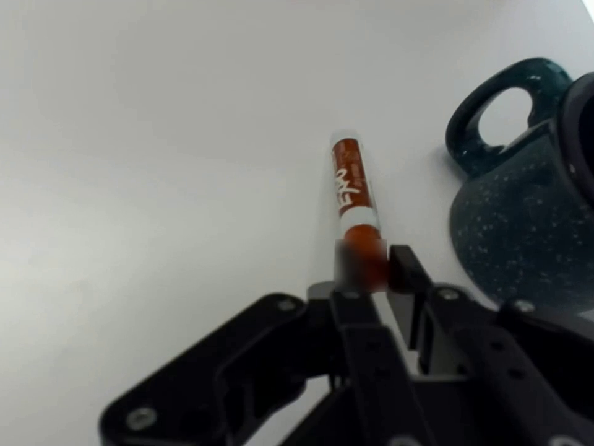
The distance from the marker near (x=351, y=179) to the dark speckled cup near (x=533, y=228) is 8.6 centimetres.
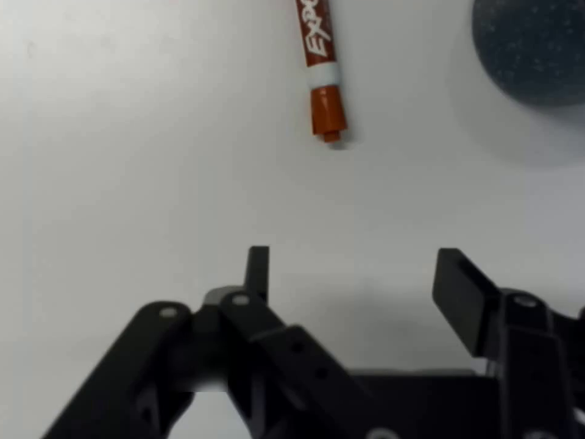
The distance from the surface at (x=38, y=346) to the marker near (x=323, y=72) is 22.3 centimetres.
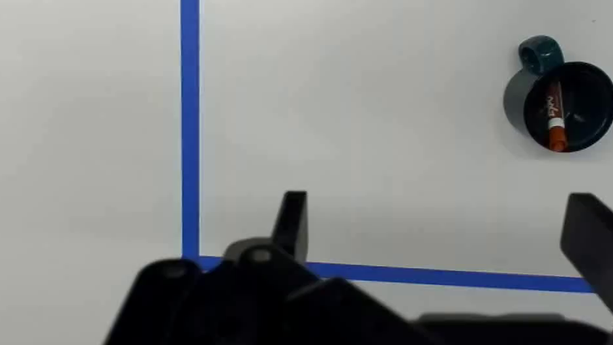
The distance from the cup near (x=514, y=100) to the bench near (x=347, y=83) is 20.8 centimetres.
